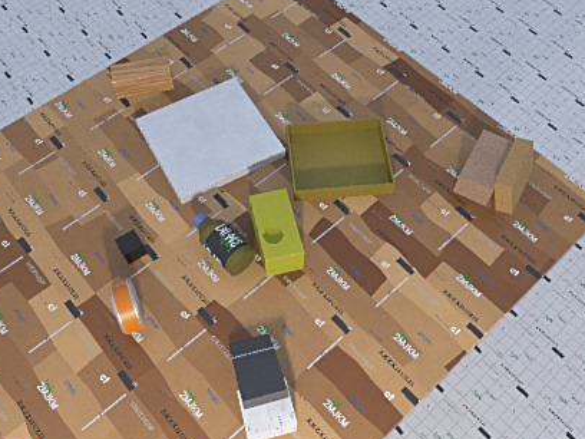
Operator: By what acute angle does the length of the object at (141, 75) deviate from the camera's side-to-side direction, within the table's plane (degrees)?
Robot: 13 degrees
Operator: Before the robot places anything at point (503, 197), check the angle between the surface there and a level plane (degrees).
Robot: 89 degrees
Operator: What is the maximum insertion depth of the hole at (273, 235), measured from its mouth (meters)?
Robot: 0.012 meters
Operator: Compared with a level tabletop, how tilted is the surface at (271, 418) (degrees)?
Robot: 0 degrees
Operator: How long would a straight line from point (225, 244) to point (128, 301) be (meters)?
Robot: 0.183 meters
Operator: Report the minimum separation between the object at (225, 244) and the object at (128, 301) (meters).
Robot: 0.131 meters
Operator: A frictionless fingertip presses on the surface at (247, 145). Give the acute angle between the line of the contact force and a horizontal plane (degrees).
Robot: 90 degrees
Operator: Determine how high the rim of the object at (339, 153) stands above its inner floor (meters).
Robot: 0.030 meters
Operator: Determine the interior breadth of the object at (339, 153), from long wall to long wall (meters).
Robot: 0.146 meters
